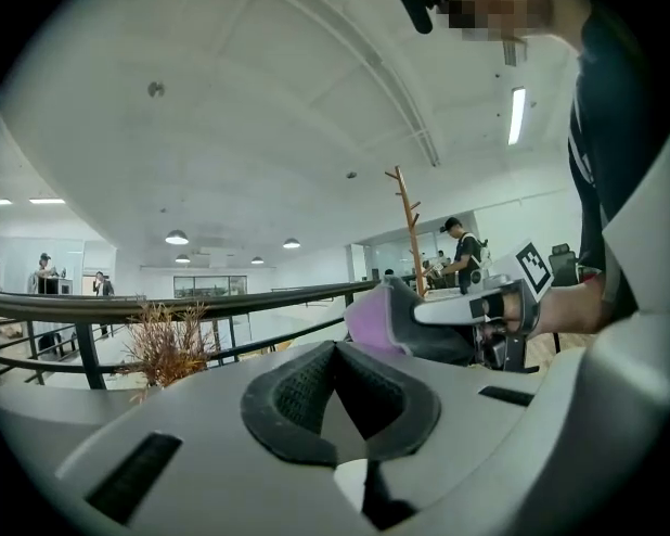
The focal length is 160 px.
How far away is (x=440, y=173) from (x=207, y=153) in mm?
4940

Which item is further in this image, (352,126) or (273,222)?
(273,222)

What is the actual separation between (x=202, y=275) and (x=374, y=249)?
699.9 centimetres

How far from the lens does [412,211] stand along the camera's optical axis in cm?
354.1

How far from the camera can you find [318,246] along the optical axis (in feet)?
17.888

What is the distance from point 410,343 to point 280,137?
3431 millimetres

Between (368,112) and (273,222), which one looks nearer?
(368,112)

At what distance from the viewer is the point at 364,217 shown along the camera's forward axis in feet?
14.190

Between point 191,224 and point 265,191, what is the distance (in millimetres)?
3108

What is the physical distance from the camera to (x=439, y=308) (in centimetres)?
15.6

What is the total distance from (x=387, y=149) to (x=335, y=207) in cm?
233.2

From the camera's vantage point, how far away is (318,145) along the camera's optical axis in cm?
268.8

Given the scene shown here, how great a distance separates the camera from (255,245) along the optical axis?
265.57 inches

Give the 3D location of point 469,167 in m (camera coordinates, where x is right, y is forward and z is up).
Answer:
(2.944, 2.606, 2.143)

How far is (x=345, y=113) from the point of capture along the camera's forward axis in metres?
2.011

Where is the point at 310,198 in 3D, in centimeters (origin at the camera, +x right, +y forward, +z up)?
(-72.5, 460.8, 208.4)

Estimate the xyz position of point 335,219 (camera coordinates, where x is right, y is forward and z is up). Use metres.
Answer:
(0.018, 4.891, 1.481)

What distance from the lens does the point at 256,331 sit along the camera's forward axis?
7.409 metres

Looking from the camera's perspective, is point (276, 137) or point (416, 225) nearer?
point (276, 137)

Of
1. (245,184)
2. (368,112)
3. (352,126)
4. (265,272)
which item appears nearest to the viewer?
(368,112)

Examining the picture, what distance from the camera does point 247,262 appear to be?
263.03 inches

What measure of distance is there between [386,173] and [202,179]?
4.198 meters

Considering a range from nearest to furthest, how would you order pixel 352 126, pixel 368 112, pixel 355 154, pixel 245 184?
pixel 368 112, pixel 352 126, pixel 355 154, pixel 245 184
